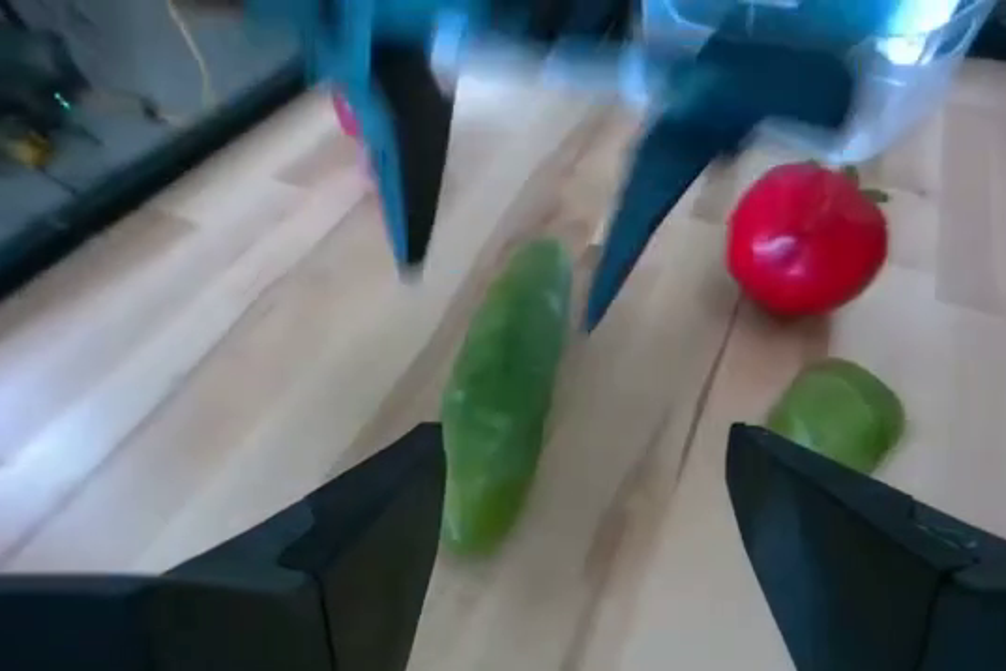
Would pushing the cucumber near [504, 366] toward the red tomato near [810, 225] send it rightward in this image?
yes
A curtain drawn across the picture starting from the right side would cover which first, the cucumber or the red tomato near [810, 225]?
the red tomato
